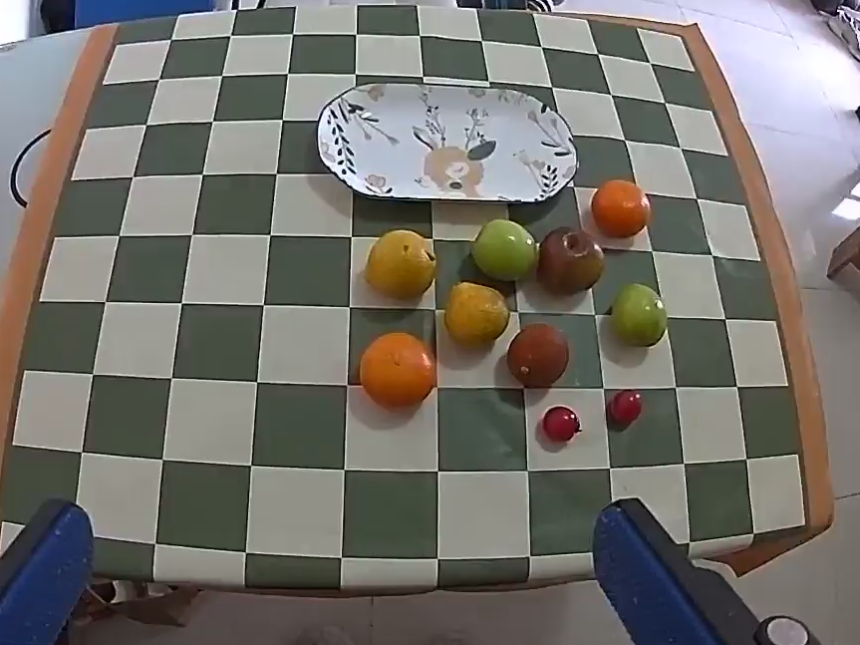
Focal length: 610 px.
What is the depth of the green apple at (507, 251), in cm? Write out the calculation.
Actual size ≈ 6.0 cm
Edge pixels: (476, 236), (535, 265)
Apparent size = sqrt((535 - 476)^2 + (265 - 236)^2) = 66 px
Distance = focal length * actual size / apparent size = 610 * 6.0 / 66 = 55.5 cm
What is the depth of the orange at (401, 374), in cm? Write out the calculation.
Actual size ≈ 6.3 cm
Edge pixels: (370, 343), (424, 398)
Apparent size = sqrt((424 - 370)^2 + (398 - 343)^2) = 77 px
Distance = focal length * actual size / apparent size = 610 * 6.3 / 77 = 49.9 cm
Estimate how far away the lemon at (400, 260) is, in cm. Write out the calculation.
Actual size ≈ 6.0 cm
Edge pixels: (400, 229), (400, 298)
Apparent size = 298 - 229 = 69 px
Distance = focal length * actual size / apparent size = 610 * 6.0 / 69 = 53.0 cm
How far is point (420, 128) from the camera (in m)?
0.629
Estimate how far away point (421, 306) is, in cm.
55.9
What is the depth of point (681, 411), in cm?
51.4
